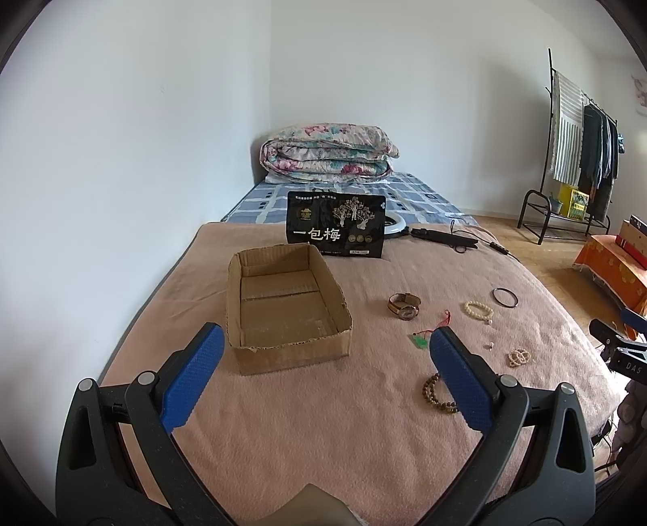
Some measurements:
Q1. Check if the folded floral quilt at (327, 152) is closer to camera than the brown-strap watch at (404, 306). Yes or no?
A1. no

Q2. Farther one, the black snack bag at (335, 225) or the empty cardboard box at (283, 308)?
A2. the black snack bag

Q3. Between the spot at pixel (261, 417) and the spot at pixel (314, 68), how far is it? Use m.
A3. about 1.861 meters

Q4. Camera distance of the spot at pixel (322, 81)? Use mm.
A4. about 1419 millimeters

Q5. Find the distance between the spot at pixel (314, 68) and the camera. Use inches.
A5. about 53.9 inches

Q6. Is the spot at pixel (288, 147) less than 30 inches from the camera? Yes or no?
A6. no

